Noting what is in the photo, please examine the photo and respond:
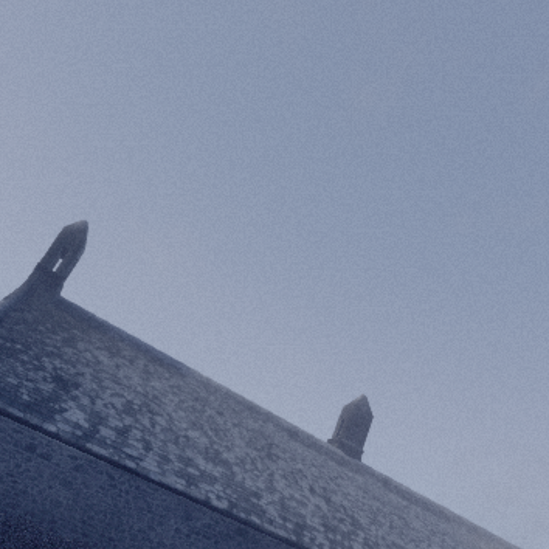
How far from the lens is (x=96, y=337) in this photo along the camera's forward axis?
23093 millimetres

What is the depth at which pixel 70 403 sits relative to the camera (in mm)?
18063

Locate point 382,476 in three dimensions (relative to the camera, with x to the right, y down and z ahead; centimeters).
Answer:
(661, 1258, 2882)

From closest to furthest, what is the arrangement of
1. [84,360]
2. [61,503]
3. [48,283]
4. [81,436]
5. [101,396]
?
[61,503] → [81,436] → [101,396] → [84,360] → [48,283]

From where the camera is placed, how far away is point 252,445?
75.5 ft

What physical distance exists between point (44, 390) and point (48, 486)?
3.63 metres

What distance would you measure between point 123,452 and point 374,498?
15.5 meters

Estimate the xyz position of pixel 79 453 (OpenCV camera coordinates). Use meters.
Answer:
(-6.86, 6.37, 16.59)

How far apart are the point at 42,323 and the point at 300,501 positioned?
1390 centimetres

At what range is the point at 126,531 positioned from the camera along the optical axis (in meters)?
16.3

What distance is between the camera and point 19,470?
15.6 m

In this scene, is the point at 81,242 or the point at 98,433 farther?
the point at 81,242

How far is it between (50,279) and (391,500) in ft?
72.1

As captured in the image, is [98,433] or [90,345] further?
[90,345]

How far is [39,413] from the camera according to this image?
16.7m

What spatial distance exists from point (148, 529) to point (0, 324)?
10.0m

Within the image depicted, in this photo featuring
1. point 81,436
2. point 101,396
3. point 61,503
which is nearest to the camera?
point 61,503

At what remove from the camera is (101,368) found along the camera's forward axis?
2116 centimetres

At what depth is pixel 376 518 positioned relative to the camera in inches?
953

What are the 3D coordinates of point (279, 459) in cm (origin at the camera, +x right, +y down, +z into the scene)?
(24, 935, 2349)

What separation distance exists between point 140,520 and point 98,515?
1473 millimetres

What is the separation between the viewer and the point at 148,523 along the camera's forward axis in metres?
16.7

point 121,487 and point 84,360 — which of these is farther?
point 84,360
